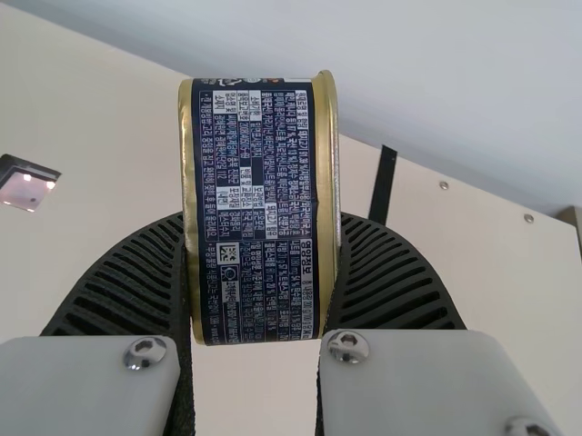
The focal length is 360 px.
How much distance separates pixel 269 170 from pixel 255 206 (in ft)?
0.036

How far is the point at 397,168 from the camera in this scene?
0.503 m

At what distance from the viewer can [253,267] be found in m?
0.103

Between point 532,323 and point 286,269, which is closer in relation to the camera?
point 286,269

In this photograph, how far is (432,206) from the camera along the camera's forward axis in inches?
19.23

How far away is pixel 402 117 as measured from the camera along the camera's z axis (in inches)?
20.42

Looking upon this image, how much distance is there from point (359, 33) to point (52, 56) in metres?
0.387

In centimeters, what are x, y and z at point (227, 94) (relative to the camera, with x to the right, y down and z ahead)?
(-1.8, -3.4, 9.9)

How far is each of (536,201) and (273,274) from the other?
0.634m

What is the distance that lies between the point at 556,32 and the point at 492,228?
0.803ft

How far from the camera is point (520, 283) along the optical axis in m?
0.469

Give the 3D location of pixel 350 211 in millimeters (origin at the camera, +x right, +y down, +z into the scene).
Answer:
(74, -8, 453)

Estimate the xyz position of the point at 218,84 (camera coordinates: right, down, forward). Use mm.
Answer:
(-20, -37, 100)

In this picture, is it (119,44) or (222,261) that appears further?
(119,44)

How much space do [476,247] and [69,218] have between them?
49.3cm

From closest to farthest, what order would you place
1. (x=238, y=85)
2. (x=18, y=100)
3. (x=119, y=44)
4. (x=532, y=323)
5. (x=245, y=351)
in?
(x=238, y=85) < (x=245, y=351) < (x=18, y=100) < (x=532, y=323) < (x=119, y=44)

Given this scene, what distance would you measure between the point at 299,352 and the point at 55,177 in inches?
12.57

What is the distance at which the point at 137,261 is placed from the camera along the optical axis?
0.312ft

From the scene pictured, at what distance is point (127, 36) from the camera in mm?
516

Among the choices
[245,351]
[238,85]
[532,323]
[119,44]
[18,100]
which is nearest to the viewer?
[238,85]

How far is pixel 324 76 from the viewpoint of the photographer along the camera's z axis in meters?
0.102

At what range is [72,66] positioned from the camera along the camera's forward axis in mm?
448
